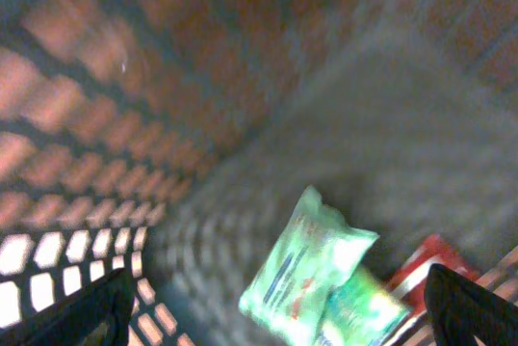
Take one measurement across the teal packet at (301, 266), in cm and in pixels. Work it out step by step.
Actual size: about 6.3 cm
Edge pixels: (272, 248), (335, 287)
Size in pixels = sqrt((335 - 272)^2 + (287 - 248)^2) = 74 px
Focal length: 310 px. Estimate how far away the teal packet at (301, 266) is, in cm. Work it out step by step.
Depth = focal length * actual size / size in pixels = 310 * 6.3 / 74 = 26.4 cm
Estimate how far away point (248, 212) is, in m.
0.311
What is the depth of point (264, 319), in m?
0.266
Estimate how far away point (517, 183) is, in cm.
27.1
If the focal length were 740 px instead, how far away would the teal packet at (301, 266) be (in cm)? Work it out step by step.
Depth = focal length * actual size / size in pixels = 740 * 6.3 / 74 = 63.0 cm
